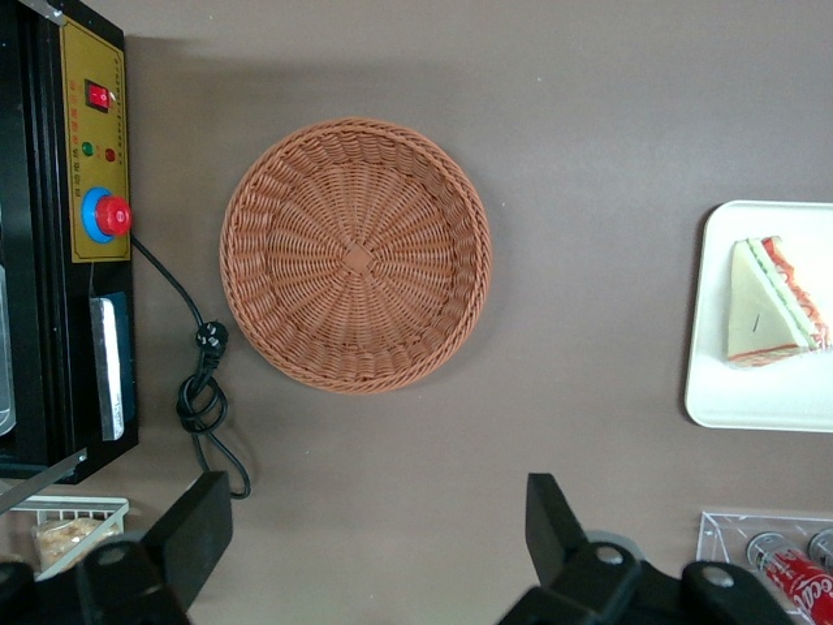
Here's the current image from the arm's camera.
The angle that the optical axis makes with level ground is 82°.
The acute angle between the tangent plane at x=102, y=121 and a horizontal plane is 90°.
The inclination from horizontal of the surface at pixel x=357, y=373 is 53°.
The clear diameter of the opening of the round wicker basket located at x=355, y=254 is 11 inches.
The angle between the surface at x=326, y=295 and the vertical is 87°.
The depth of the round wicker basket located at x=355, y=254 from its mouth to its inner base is 2 inches.
